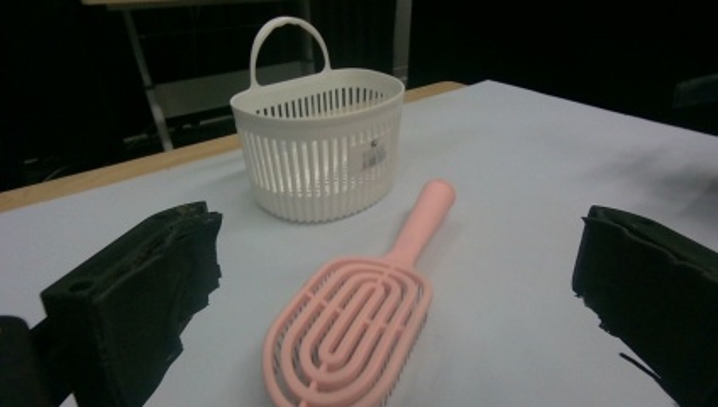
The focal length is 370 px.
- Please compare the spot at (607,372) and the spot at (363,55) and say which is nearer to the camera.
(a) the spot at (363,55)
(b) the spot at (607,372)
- b
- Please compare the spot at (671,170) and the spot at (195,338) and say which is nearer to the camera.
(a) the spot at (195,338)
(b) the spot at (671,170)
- a
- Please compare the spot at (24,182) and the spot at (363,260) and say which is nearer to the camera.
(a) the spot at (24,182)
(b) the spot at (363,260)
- b
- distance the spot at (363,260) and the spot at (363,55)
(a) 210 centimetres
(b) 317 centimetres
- a
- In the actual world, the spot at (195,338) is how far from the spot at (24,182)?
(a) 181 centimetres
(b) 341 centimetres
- a
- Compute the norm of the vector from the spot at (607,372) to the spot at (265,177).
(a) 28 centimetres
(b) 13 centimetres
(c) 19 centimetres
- a
